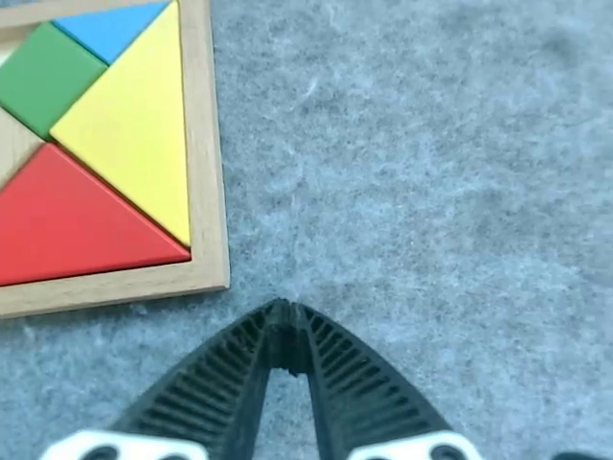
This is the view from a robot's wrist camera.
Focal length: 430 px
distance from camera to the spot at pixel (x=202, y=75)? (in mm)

about 153 mm

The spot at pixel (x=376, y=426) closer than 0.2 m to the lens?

yes

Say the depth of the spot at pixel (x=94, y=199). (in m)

about 0.143 m

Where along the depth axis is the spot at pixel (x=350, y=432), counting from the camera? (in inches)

about 3.2 in

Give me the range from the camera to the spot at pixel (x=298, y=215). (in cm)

about 14.7 cm

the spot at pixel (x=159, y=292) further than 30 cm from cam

no

